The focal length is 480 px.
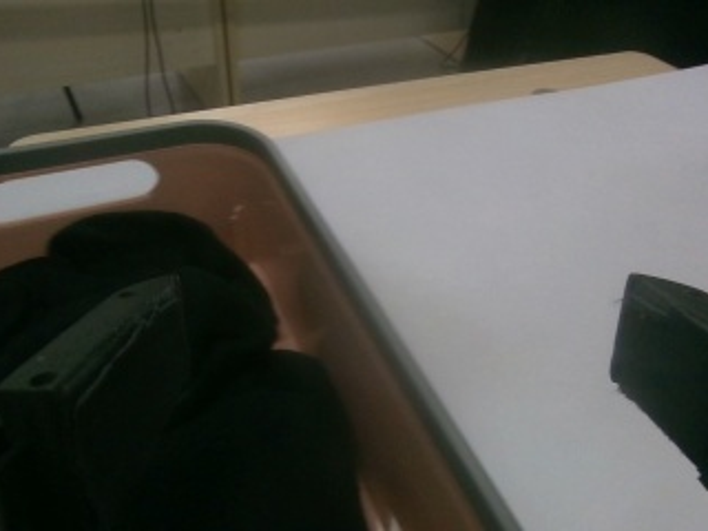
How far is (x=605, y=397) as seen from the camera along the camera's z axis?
9.99 inches

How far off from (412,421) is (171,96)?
6.017 ft

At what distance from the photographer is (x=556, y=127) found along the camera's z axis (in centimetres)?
46.6

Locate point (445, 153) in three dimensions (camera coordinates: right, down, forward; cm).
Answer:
(7.9, -9.6, 41.2)

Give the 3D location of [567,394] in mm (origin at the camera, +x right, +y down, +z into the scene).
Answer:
(112, 68, 252)

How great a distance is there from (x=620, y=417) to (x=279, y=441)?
177 millimetres

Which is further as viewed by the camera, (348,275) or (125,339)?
(348,275)

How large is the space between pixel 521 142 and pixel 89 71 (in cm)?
124.0

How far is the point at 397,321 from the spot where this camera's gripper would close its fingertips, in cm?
16.7

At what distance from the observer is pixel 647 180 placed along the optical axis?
41.1 centimetres

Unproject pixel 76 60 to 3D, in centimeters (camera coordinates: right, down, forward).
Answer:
(-71.2, -52.5, 121.5)

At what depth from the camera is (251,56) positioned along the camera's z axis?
58.09 inches

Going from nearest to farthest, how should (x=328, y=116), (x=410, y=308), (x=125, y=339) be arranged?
(x=125, y=339), (x=410, y=308), (x=328, y=116)

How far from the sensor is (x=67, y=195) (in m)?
0.324

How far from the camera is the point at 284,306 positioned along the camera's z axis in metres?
0.256

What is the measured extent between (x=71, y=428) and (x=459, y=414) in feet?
0.674

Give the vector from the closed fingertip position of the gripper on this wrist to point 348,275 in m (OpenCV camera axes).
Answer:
(-0.011, -0.004, 0.065)

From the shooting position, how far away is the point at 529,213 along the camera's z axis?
362 millimetres

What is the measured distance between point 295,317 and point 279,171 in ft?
0.247

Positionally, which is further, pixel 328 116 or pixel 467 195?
pixel 328 116

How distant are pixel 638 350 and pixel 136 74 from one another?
149.1 cm

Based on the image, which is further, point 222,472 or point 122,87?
point 122,87

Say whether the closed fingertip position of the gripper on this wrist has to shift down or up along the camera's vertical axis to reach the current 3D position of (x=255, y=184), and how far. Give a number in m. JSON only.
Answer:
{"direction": "up", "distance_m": 0.049}

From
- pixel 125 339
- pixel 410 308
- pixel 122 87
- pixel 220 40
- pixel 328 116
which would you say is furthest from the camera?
pixel 122 87

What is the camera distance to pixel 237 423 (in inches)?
7.15

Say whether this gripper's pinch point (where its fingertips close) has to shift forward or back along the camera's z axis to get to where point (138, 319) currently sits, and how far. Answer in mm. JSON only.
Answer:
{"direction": "back", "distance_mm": 34}

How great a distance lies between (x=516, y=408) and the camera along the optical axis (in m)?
0.244
